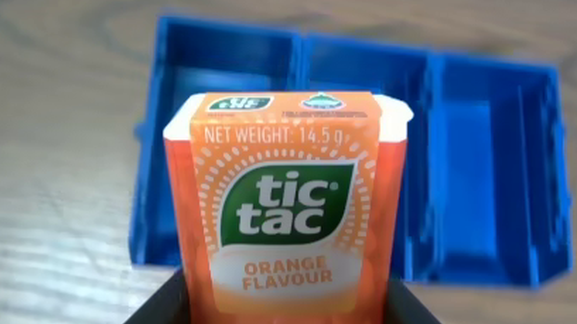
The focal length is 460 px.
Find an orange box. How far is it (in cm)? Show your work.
Location: (284, 157)
Endpoints: (178, 237), (392, 237)
Span in the image = 392 - 178 = 214 px
Physical span ≈ 3.7 cm
Distance from the camera = focal length · physical span / span in the image = 460 · 3.7 / 214 = 8.0 cm
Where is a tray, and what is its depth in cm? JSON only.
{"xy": [482, 211], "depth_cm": 39.0}
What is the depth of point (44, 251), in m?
0.336
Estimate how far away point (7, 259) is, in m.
0.331
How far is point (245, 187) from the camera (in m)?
0.074
